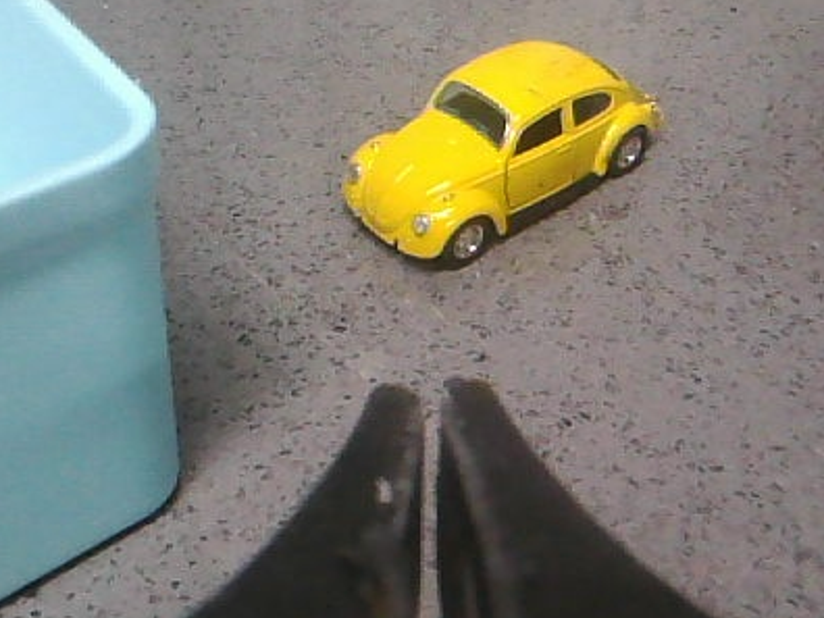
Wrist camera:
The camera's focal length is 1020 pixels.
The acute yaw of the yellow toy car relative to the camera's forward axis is 54 degrees.
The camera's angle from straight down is 45 degrees.
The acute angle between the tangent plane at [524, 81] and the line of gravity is 82 degrees.
